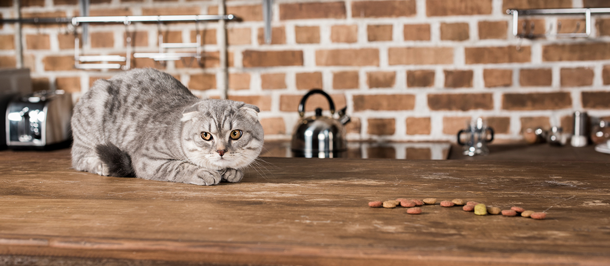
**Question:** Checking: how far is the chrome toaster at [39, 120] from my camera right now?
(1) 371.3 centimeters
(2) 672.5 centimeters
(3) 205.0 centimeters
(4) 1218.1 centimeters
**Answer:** 3

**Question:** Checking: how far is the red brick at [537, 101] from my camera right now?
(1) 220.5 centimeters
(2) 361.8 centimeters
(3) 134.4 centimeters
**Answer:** 1

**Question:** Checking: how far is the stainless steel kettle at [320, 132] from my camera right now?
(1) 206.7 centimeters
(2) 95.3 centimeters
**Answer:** 1

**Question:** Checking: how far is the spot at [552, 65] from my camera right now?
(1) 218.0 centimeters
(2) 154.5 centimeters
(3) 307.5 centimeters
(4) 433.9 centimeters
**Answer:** 1

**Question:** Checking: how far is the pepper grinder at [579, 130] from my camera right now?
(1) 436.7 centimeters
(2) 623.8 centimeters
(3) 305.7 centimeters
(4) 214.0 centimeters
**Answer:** 4

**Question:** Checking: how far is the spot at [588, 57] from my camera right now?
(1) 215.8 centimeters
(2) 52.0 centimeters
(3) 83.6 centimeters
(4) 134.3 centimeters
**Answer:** 1

